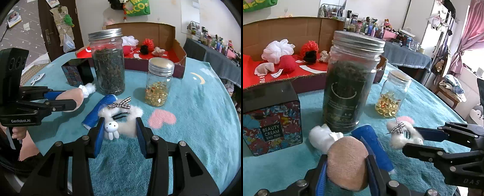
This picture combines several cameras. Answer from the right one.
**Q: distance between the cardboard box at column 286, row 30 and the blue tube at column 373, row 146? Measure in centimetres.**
42.2

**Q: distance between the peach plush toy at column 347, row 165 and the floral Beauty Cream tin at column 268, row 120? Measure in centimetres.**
8.4

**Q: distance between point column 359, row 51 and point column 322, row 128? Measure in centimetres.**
9.6

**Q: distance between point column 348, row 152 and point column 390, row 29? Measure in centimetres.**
179.9

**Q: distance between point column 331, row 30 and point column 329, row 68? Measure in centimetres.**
37.1

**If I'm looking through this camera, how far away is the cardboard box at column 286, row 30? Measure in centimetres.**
33.9

